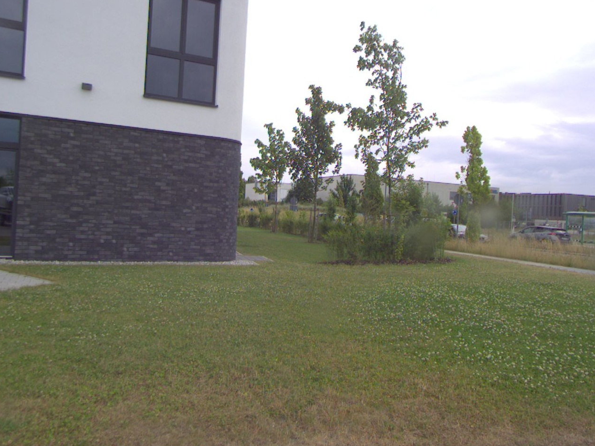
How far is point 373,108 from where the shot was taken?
1297 centimetres

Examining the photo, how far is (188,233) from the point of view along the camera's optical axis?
10802mm

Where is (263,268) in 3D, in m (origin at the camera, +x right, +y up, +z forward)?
(-0.74, -0.91, 9.79)

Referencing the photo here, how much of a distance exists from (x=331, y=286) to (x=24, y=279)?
4.97m

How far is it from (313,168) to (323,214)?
3.19 metres

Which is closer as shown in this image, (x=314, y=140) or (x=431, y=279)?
(x=431, y=279)

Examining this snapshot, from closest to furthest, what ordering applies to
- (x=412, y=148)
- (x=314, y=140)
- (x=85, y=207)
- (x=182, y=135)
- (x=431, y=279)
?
(x=431, y=279) < (x=85, y=207) < (x=182, y=135) < (x=412, y=148) < (x=314, y=140)

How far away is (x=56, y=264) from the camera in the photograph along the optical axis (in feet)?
28.0

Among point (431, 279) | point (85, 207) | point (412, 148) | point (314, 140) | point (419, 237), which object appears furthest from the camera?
point (314, 140)

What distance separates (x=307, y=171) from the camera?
65.5 feet

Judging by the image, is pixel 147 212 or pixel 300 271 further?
pixel 147 212

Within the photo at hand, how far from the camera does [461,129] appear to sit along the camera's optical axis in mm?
23945

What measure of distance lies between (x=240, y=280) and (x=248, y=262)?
249 centimetres

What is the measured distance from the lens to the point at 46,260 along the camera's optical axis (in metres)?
9.10

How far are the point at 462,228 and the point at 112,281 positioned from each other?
799 inches

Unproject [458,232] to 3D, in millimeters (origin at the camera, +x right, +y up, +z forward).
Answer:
(8024, -445, 23766)

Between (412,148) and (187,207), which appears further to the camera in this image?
(412,148)

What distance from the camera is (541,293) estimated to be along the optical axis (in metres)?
7.93

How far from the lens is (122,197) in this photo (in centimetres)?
1004

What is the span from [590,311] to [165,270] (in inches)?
271

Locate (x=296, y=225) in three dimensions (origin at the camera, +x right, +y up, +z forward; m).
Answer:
(-0.08, -0.13, 26.85)

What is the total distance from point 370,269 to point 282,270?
6.41 feet

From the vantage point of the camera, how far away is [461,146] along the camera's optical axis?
78.2 ft
